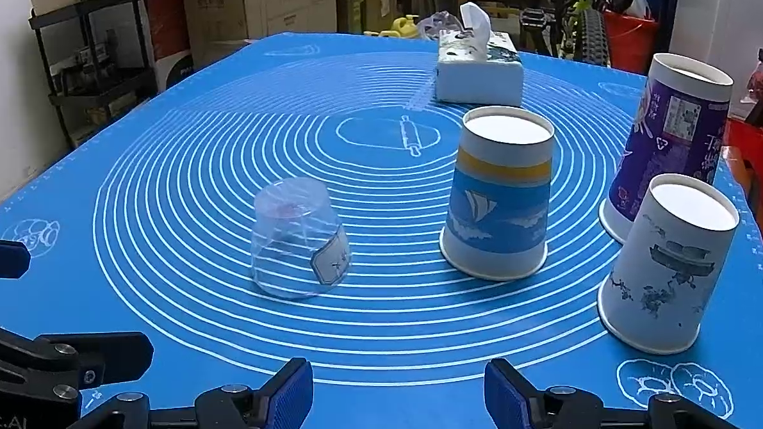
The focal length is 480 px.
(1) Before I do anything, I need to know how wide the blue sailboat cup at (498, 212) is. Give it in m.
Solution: approximately 0.06 meters
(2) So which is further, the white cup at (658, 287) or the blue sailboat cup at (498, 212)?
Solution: the blue sailboat cup
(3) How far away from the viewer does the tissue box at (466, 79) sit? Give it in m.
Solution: approximately 0.47 meters
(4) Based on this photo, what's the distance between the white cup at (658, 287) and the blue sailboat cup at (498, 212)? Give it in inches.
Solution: approximately 4 inches
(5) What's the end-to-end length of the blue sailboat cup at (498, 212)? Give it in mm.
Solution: approximately 103 millimeters
